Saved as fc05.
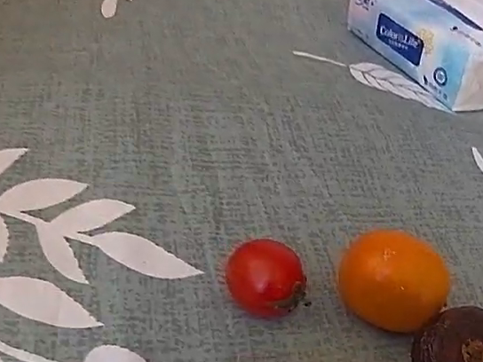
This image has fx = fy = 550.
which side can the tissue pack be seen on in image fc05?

right

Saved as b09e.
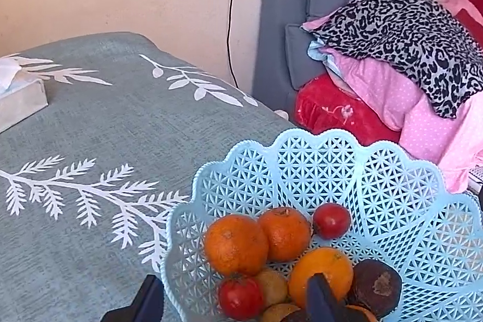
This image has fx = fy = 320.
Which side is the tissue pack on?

left

